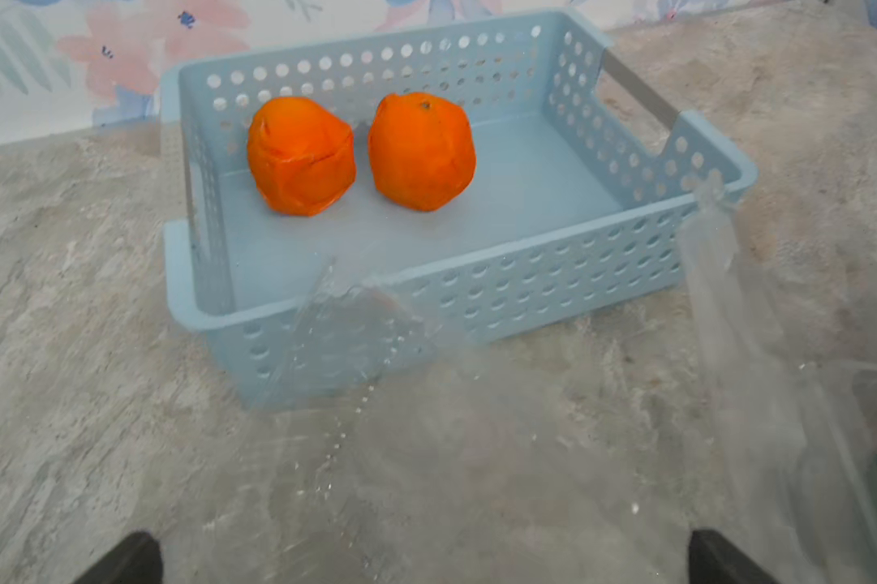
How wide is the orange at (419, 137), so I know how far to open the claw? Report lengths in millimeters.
The width across the orange at (419, 137) works out to 70 millimeters.
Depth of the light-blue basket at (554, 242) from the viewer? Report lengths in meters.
The camera sees the light-blue basket at (554, 242) at a depth of 0.260 meters.
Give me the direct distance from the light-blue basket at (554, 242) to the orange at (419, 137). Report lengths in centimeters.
The orange at (419, 137) lies at a distance from the light-blue basket at (554, 242) of about 12.6 centimeters.
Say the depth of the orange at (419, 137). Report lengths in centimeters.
From the viewpoint of this photo, the orange at (419, 137) is 34.8 centimeters away.
